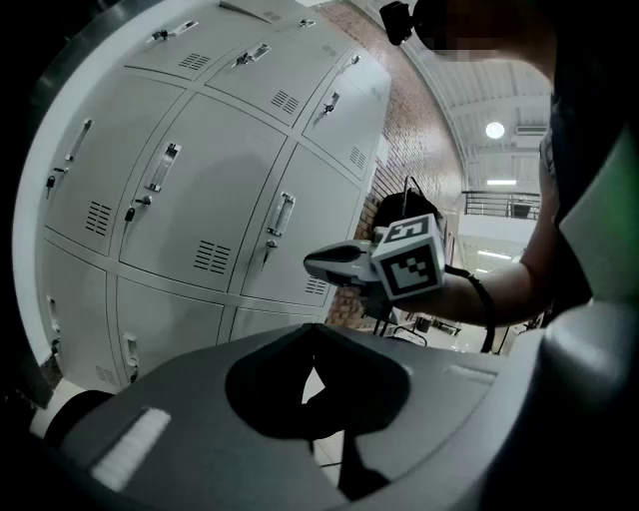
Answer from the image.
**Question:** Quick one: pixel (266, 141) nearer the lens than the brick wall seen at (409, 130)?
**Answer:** yes

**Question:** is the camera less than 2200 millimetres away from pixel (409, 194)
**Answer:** yes

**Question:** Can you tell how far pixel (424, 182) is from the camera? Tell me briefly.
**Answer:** 1911 millimetres from the camera.

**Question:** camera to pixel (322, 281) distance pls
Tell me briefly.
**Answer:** Maybe 446 millimetres.

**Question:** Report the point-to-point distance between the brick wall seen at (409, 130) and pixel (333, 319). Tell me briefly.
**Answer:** It comes to 2533 millimetres.

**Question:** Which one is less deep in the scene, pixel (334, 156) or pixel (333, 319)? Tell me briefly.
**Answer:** Pixel (334, 156) is closest.

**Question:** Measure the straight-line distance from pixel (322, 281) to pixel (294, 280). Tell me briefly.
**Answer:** It comes to 95 millimetres.

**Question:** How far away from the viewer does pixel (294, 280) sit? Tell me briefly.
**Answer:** The camera is 392 millimetres from pixel (294, 280).

